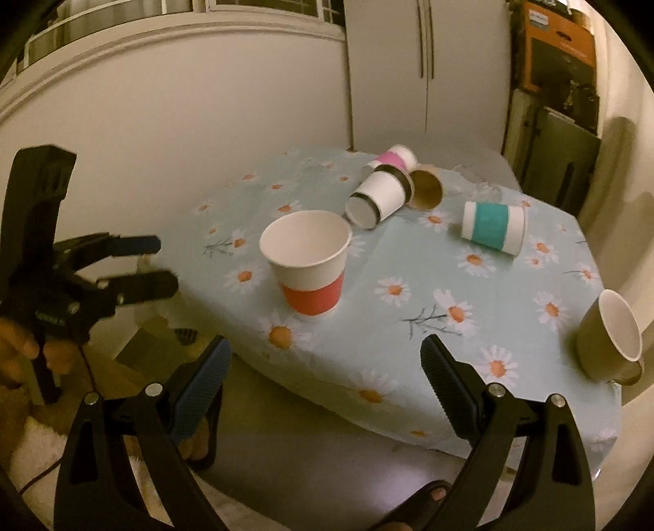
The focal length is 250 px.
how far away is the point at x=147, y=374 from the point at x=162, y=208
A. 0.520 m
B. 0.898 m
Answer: A
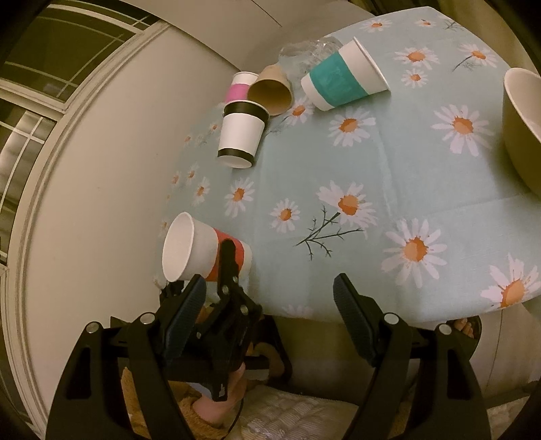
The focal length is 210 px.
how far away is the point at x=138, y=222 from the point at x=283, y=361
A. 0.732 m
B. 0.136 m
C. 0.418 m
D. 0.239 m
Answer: A
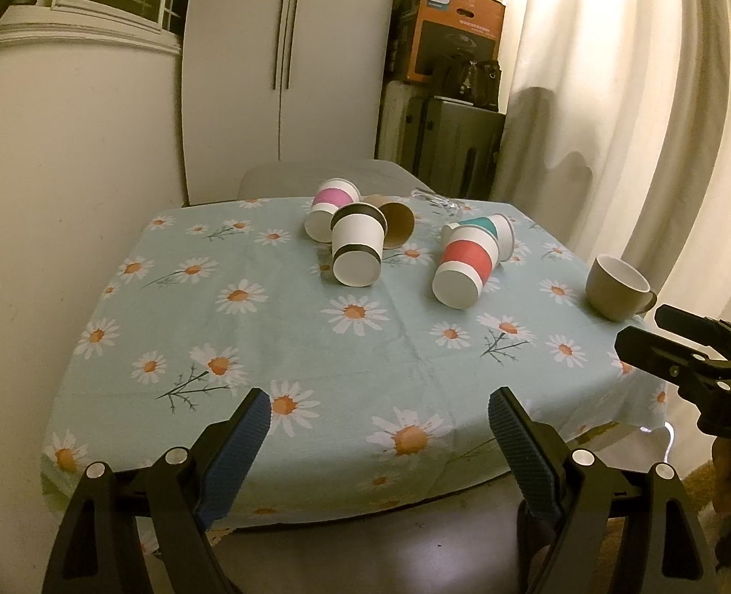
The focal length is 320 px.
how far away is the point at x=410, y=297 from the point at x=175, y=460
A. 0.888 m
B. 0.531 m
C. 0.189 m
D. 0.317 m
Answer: D
